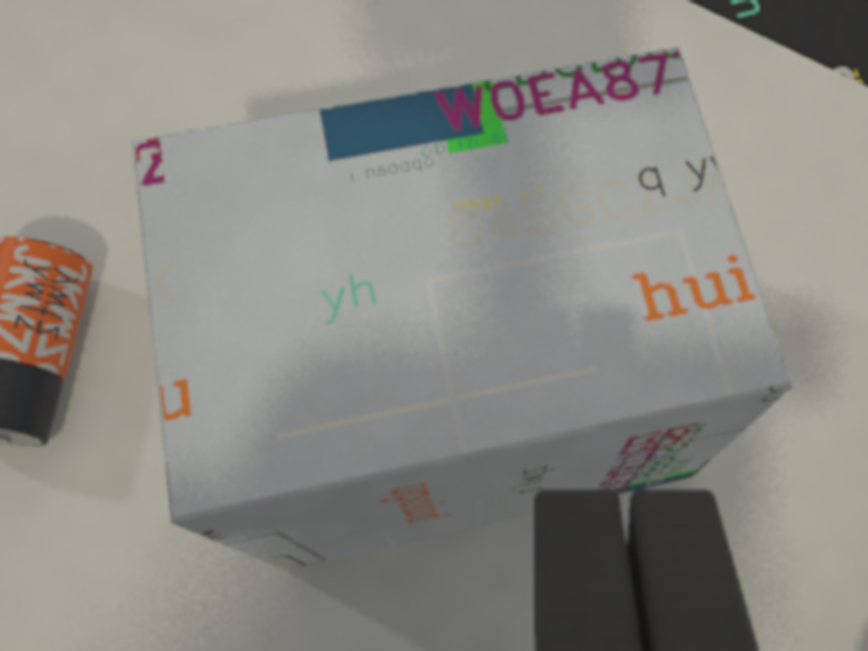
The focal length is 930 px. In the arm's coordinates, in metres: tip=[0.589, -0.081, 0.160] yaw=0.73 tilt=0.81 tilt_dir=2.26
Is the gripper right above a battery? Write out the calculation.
Battery: pixel (18, 340)
Going straight down, the gripper lands at: (547, 603)
Error right in the image ≈ -0.132 m
Error up in the image ≈ 0.062 m
Image right, in the arm's axes = (cos(yaw), sin(yaw)) = (cos(0.73), sin(0.73)) = (0.745, 0.667)
Image up, in the arm's axes = (-sin(yaw), cos(yaw)) = (-0.667, 0.745)
Move = error right × image right + error up × image up = -0.132 × (0.745, 0.667) + 0.062 × (-0.667, 0.745) = (-0.140, -0.042) m
New position = tip + move = (0.589, -0.081) + (-0.140, -0.042) = (0.449, -0.123) m
Distance to move = √((-0.140)² + (-0.042)²) = 0.146 m
Lined up (within 0.02 m)? 0.146 ≥ 0.02, so no
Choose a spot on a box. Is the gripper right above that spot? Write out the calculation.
Box: pixel (445, 308)
Going straight down, the gripper lands at: (547, 603)
Error right in the image ≈ -0.022 m
Error up in the image ≈ 0.047 m
Image right, in the arm's axes = (cos(yaw), sin(yaw)) = (cos(0.73), sin(0.73)) = (0.745, 0.667)
Image up, in the arm's axes = (-sin(yaw), cos(yaw)) = (-0.667, 0.745)
Move = error right × image right + error up × image up = -0.022 × (0.745, 0.667) + 0.047 × (-0.667, 0.745) = (-0.048, 0.020) m
New position = tip + move = (0.589, -0.081) + (-0.048, 0.020) = (0.541, -0.061) m
Distance to move = √((-0.048)² + 0.020²) = 0.052 m
Lined up (within 0.02 m)? 0.052 ≥ 0.02, so no
